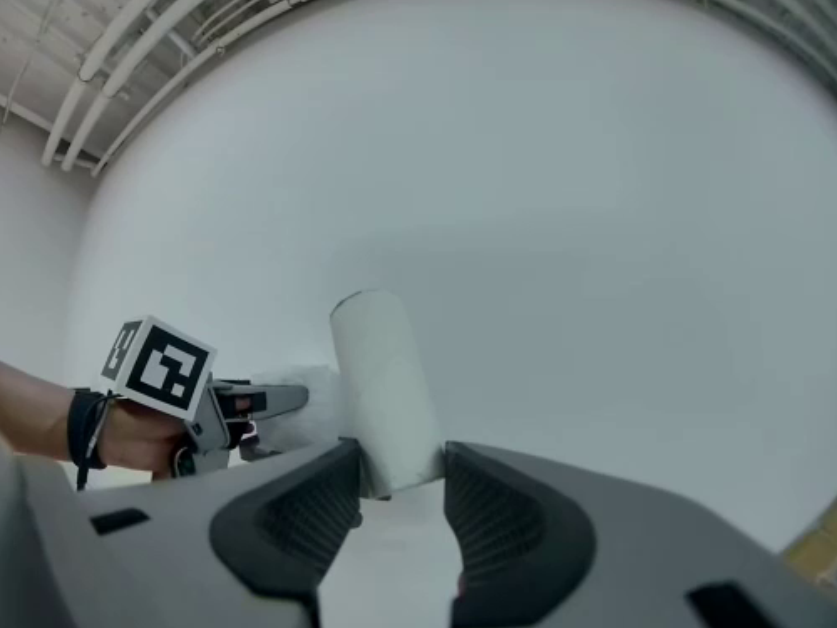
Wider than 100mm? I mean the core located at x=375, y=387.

no

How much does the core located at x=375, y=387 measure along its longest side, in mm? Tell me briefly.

Measured along its longest side, the core located at x=375, y=387 is about 95mm.

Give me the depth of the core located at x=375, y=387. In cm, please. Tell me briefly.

The core located at x=375, y=387 sits 11.2cm from the camera.

